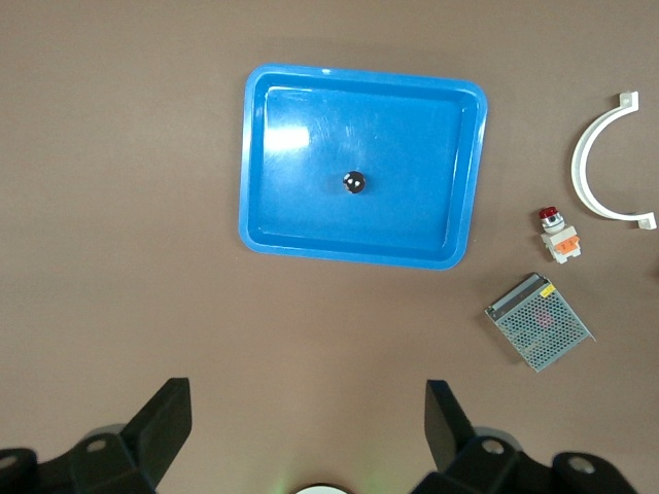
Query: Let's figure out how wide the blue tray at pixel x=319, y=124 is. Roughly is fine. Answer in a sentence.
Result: The real-world width of the blue tray at pixel x=319, y=124 is close to 33 cm.
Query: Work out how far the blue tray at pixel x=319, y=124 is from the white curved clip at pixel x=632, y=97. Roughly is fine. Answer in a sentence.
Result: The white curved clip at pixel x=632, y=97 lies at a distance from the blue tray at pixel x=319, y=124 of about 43 cm.
